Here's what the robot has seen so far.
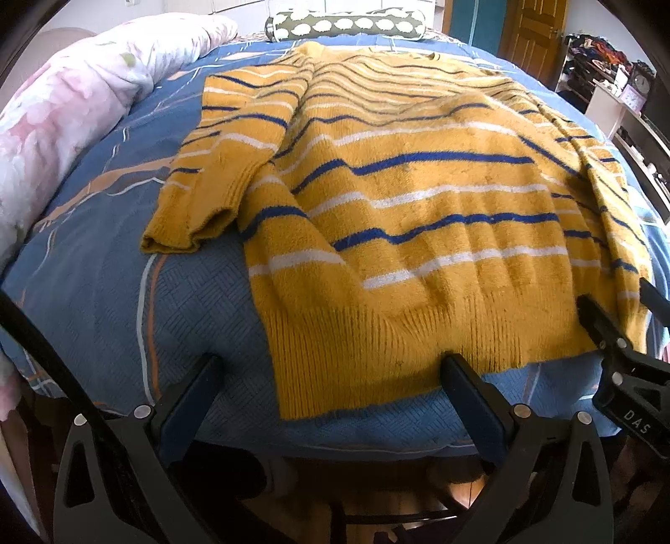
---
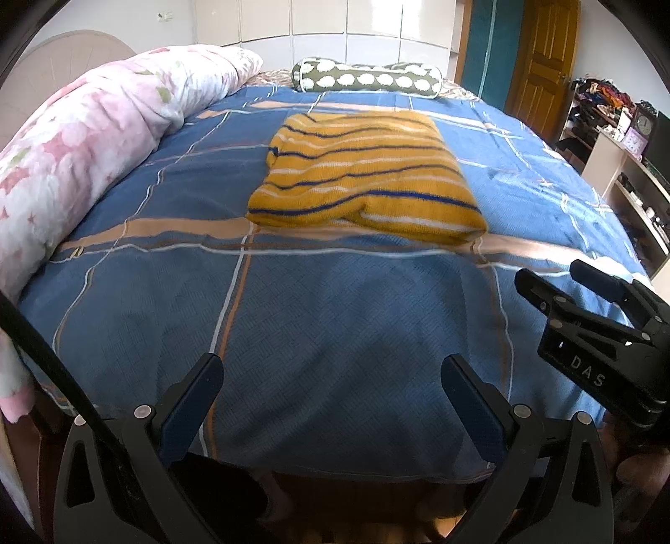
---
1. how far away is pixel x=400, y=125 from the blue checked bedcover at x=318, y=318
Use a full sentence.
Going straight from the blue checked bedcover at x=318, y=318 to pixel x=400, y=125 covers 0.250 meters.
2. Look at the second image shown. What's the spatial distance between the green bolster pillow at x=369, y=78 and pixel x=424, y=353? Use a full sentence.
A straight line from the green bolster pillow at x=369, y=78 to pixel x=424, y=353 would be 0.690 meters long.
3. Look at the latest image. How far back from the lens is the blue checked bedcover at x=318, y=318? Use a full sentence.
Measured from the camera, the blue checked bedcover at x=318, y=318 is 0.169 meters away.
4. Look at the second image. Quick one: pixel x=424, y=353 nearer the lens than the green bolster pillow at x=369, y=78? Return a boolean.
true
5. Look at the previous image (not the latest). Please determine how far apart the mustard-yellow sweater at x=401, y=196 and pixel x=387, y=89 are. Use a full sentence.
The Euclidean distance from the mustard-yellow sweater at x=401, y=196 to pixel x=387, y=89 measures 0.183 meters.
